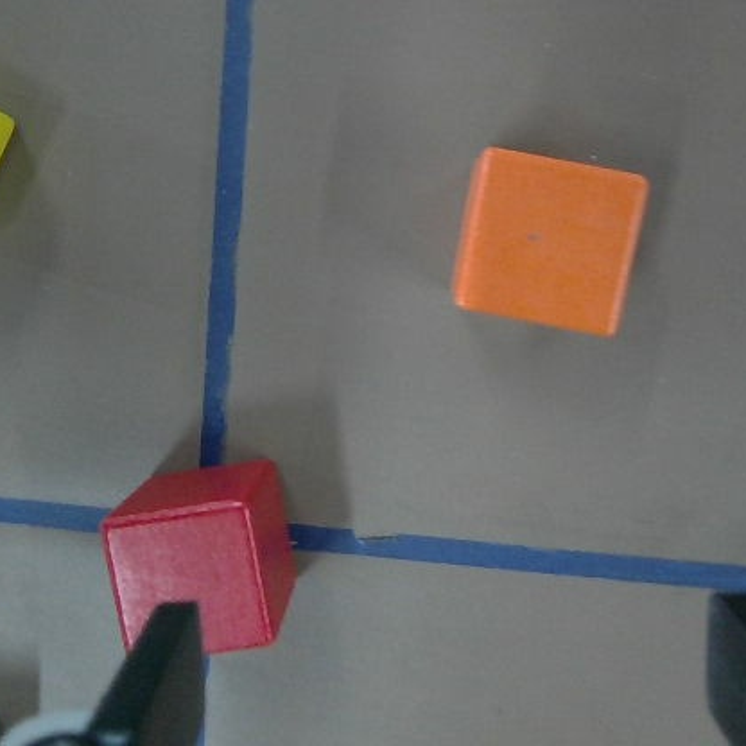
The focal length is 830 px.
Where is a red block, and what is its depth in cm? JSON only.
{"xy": [198, 535], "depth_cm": 26.3}
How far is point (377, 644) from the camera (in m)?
0.32
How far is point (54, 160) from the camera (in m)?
0.30
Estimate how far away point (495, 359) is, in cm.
30.1
